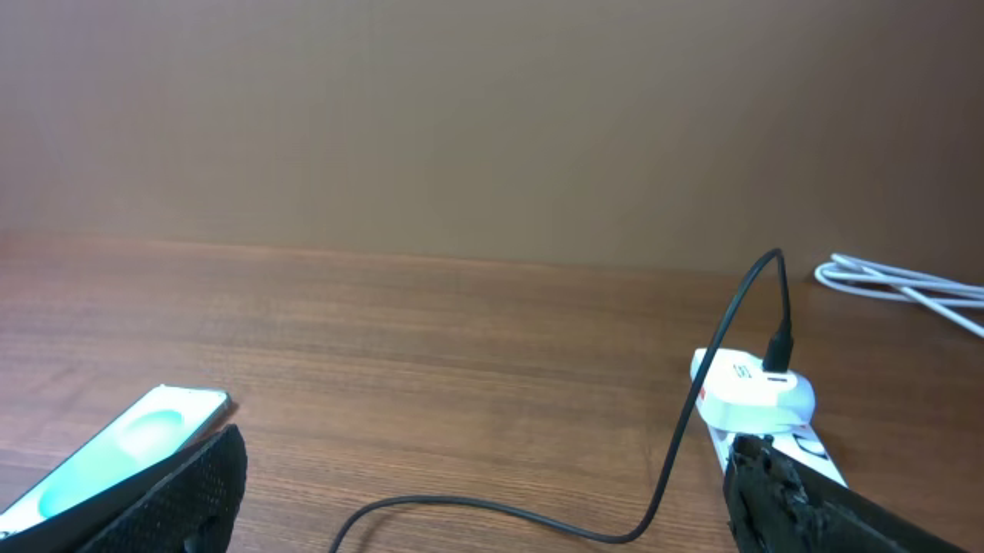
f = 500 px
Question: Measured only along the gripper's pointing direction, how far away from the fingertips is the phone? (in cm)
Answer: Approximately 21.3 cm.

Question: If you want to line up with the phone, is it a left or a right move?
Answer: Left.

